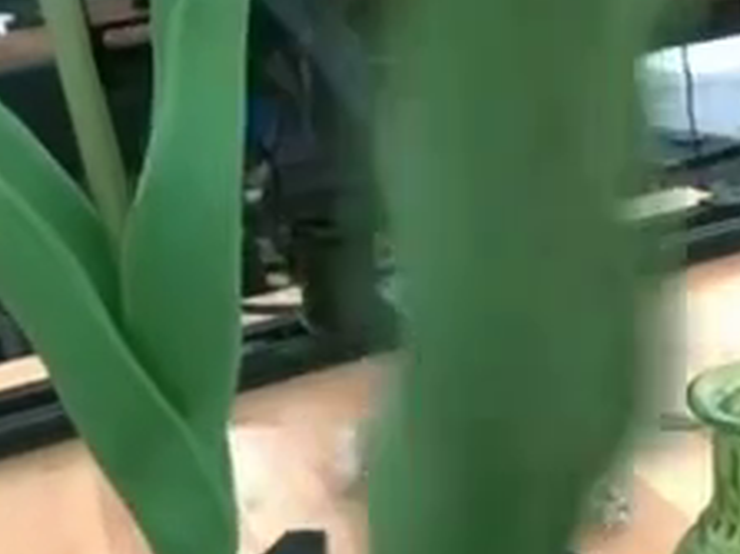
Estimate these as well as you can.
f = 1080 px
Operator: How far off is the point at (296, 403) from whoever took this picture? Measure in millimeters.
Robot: 691
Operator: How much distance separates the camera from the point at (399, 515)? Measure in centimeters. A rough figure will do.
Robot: 8
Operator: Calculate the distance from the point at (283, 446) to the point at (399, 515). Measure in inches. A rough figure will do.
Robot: 22
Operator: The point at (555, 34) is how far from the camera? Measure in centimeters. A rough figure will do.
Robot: 7
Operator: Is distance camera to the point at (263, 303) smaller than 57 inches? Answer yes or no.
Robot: Yes
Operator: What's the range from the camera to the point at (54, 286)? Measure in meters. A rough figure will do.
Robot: 0.12
